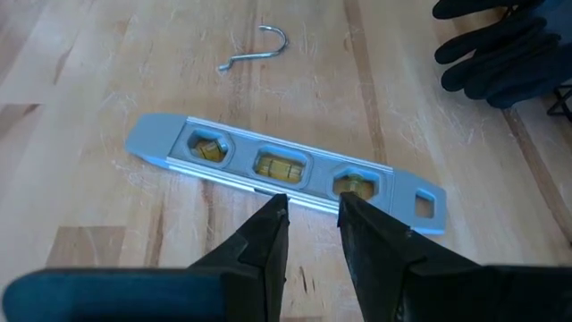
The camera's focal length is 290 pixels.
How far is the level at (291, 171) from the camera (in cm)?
20.3
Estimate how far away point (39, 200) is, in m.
0.197
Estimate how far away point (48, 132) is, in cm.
22.3
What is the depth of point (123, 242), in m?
0.186
